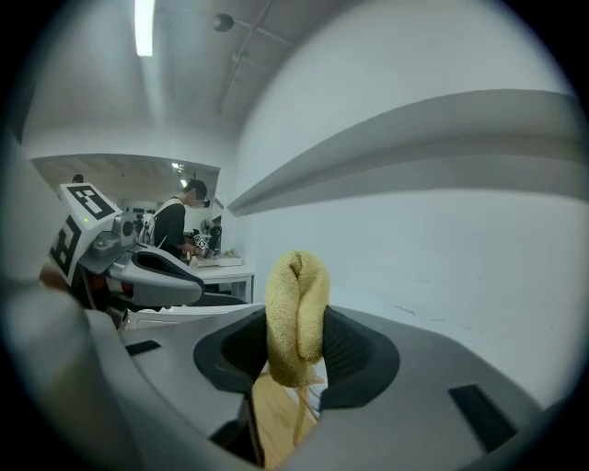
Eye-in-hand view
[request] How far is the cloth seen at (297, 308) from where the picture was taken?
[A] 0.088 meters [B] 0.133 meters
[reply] A
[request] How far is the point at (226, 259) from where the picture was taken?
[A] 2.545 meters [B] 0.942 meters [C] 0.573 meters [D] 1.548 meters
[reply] D
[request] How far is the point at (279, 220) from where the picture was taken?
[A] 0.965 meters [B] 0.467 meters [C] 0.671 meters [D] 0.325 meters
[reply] A
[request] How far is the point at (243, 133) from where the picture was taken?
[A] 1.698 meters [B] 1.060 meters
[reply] A
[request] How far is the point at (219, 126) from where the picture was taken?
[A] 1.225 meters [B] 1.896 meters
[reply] B
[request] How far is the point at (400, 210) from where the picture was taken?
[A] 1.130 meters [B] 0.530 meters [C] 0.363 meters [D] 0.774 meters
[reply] C
